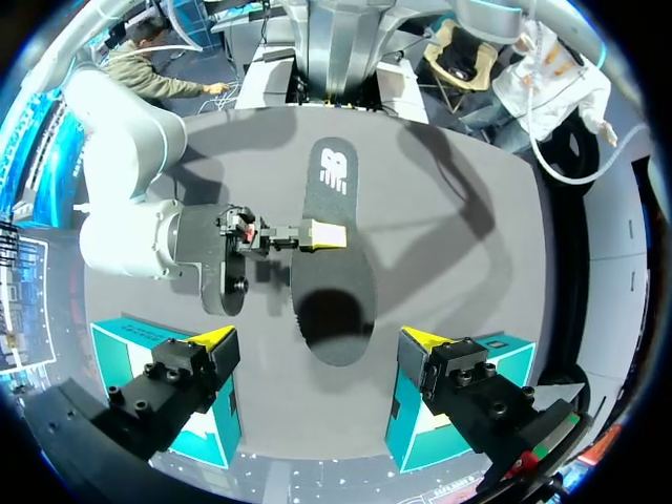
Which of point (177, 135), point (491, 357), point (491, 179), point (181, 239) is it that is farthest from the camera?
point (491, 179)

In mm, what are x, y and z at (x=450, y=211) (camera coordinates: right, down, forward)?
(319, -104, 511)

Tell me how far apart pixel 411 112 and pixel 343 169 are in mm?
801

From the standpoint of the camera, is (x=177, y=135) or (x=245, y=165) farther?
(x=245, y=165)

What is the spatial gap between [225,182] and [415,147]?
19.59 inches

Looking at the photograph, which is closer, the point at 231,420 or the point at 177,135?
the point at 177,135

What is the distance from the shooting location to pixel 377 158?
0.510 m

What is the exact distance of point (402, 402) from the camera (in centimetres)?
39.4

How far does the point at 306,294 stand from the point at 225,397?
0.370m

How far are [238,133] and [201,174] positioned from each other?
0.144 meters

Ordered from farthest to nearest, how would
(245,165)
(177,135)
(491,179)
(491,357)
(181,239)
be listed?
(491,179), (245,165), (491,357), (177,135), (181,239)

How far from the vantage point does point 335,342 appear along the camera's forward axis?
8.57 inches

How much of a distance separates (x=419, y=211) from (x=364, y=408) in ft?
1.664

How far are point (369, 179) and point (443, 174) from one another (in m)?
0.220

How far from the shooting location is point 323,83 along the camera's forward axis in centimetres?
70.7

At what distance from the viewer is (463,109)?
4.799ft

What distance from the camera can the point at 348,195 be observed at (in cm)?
24.3

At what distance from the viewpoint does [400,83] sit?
2.602ft

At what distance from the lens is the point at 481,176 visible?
0.533 m

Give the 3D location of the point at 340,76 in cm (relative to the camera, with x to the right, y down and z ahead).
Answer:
(4.7, -66.5, 65.1)

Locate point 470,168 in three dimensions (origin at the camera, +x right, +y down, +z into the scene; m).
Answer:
(0.426, -0.248, 0.532)

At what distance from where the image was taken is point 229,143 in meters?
0.485

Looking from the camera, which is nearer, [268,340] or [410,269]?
[268,340]
